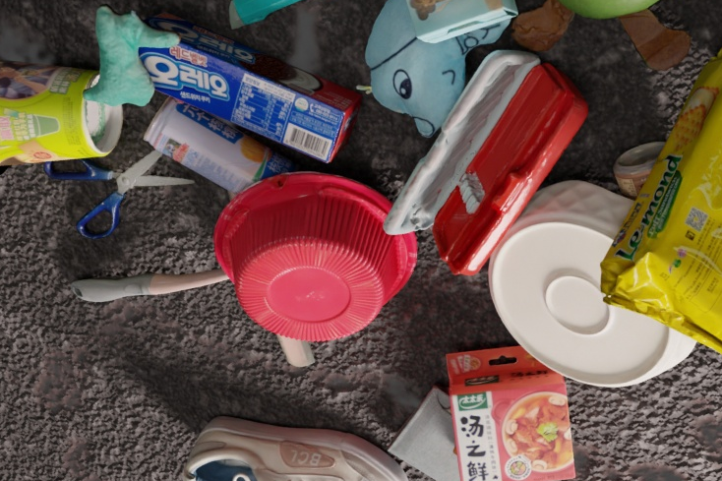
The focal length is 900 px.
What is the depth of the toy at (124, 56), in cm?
78.1
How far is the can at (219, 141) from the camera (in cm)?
83.8
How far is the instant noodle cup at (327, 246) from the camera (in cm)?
83.8
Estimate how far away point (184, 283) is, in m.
0.905
